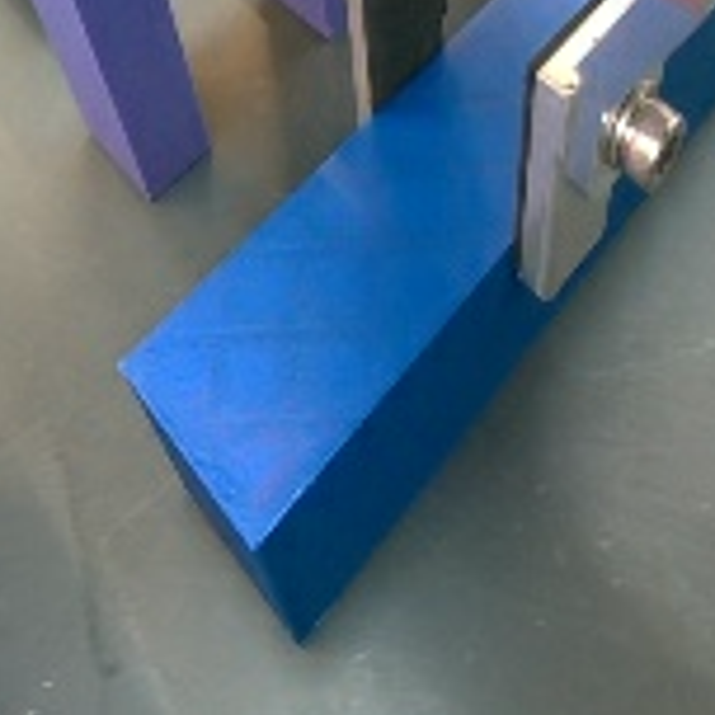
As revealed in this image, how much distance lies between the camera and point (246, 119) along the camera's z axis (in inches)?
8.07

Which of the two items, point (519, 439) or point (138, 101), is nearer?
point (519, 439)

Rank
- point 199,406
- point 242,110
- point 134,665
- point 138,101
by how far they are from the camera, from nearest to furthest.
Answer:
point 199,406 → point 134,665 → point 138,101 → point 242,110

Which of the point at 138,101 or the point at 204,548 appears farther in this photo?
the point at 138,101

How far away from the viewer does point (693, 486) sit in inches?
5.72

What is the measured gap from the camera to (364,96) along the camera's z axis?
14.7cm

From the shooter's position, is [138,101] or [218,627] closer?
[218,627]

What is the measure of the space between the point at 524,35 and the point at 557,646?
0.094 m

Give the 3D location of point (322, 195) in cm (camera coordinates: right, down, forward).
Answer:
(-0.6, -2.3, 14.0)

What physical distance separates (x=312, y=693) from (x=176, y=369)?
5.2 centimetres

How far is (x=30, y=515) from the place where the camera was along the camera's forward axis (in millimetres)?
163

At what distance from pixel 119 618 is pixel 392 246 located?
7.7cm

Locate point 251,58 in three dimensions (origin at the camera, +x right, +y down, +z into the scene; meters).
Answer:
(-0.030, -0.065, 0.215)

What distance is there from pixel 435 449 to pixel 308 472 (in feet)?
0.125

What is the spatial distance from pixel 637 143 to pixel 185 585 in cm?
10.6

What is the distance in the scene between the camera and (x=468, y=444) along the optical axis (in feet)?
0.512

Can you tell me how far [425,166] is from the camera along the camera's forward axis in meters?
0.140

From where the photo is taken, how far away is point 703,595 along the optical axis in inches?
5.37

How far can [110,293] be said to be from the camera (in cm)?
18.5

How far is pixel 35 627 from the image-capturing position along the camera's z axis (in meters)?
0.152

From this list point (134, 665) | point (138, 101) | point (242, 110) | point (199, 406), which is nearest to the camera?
point (199, 406)

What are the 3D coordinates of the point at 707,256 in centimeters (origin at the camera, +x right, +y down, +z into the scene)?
(8.4, -1.8, 16.8)

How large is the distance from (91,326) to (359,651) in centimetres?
8.9
